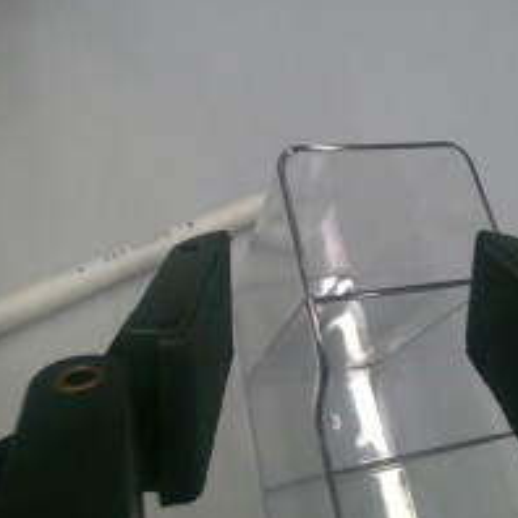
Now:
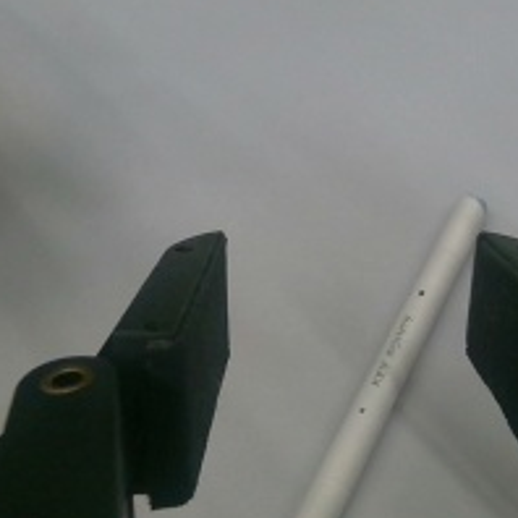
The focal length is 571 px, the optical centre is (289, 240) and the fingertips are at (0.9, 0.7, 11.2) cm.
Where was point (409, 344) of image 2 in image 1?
[155, 250]
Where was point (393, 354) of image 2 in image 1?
[136, 250]
